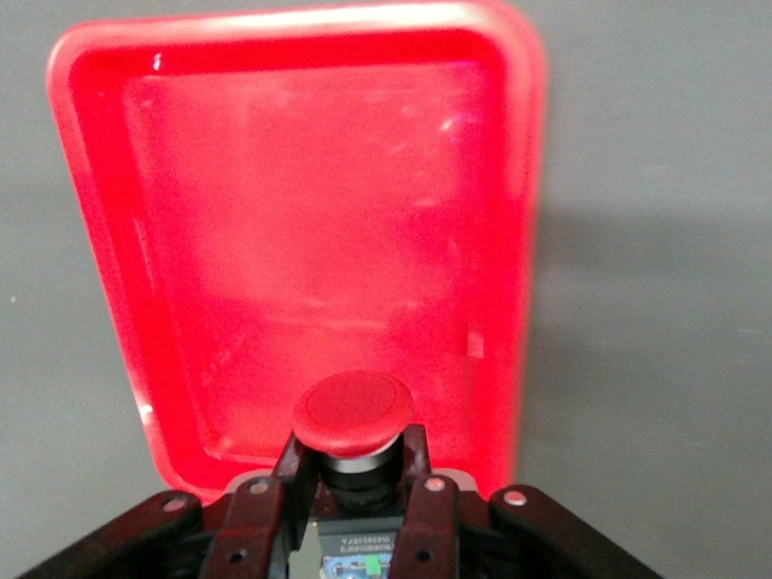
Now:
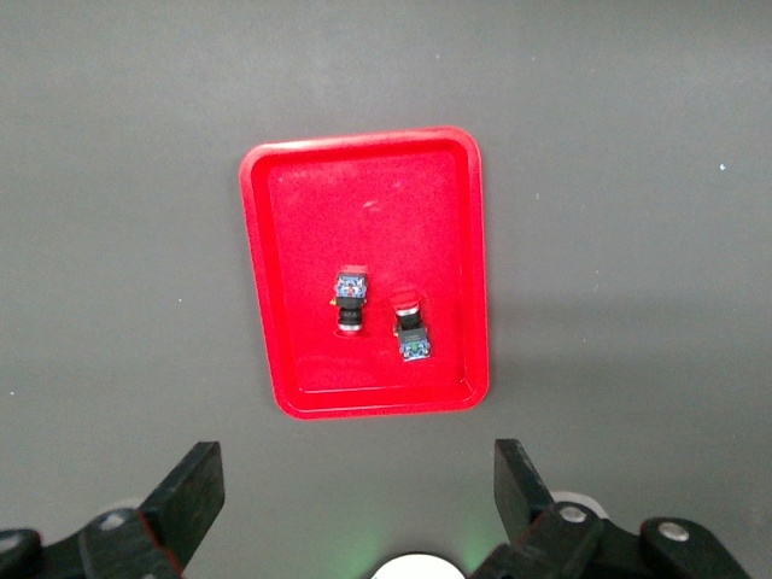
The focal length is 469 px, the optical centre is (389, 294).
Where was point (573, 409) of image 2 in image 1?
[646, 540]
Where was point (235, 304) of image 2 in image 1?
[95, 314]
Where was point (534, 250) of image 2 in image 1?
[625, 277]
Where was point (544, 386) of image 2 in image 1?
[601, 500]
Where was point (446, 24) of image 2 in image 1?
out of view
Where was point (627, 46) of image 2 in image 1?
out of view
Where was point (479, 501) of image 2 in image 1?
out of view
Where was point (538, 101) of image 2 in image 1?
out of view
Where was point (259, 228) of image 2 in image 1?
[102, 195]
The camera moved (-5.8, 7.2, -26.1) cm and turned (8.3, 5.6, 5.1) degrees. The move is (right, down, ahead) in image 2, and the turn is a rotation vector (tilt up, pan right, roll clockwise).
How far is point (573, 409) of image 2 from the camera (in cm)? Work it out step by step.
In image 1: (646, 540)
Lens distortion: small
Corrected for the turn = (646, 540) rotated by (-8.3, -5.6, -5.1) degrees = (632, 595)
Parallax in y = 595 - 409 = 186 px
Pixels from centre = 595 - 294 = 301 px
Depth = (focal length * move down - pixels from centre * move ahead) / parallax = (469 * 7.2 - 301 * (-26.1)) / 186 = (3376.8 - (-7856.1)) / 186 = 11232.9 / 186 = 60.4 cm
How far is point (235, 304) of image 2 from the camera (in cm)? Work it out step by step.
In image 1: (95, 314)
Lens distortion: small
Corrected for the turn = (95, 314) rotated by (-8.3, -5.6, -5.1) degrees = (26, 418)
Parallax in x = 26 - 235 = -209 px
Pixels from centre = 26 - 389 = -363 px
Depth = (focal length * move right - pixels from centre * move ahead) / parallax = (469 * (-5.8) - (-363) * (-26.1)) / (-209) = (-2720.2 - 9474.3) / (-209) = -12194.5 / (-209) = 58.3 cm
